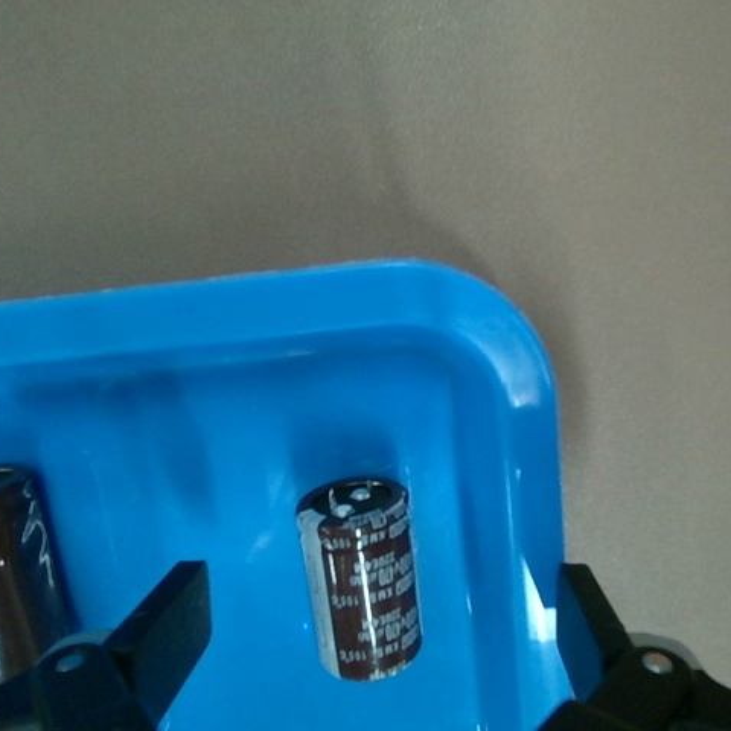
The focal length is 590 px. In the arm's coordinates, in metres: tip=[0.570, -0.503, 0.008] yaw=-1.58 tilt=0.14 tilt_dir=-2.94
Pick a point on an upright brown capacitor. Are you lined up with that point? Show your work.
Upright brown capacitor: at (363, 576)
Spot straight below the gripper: (383, 595)
Error right in the picture ≈ -0.003 m
Error up in the picture ≈ 0.016 m
Picture right, in the arm's axes = (cos(yaw), sin(yaw)) = (cos(-1.58), sin(-1.58)) = (-0.009, -1.000)
Picture up, in the arm's axes = (-sin(yaw), cos(yaw)) = (1.000, -0.009)
Move = error right * picture right + error up * picture up = -0.003 * (-0.009, -1.000) + 0.016 * (1.000, -0.009) = (0.016, 0.003) m
Target = tip + move = (0.570, -0.503) + (0.016, 0.003) = (0.586, -0.500) m
Distance to move = sqrt(0.016^2 + 0.003^2) = 0.016 m
Lined up (within 0.02 m)? 0.016 < 0.02, so yes
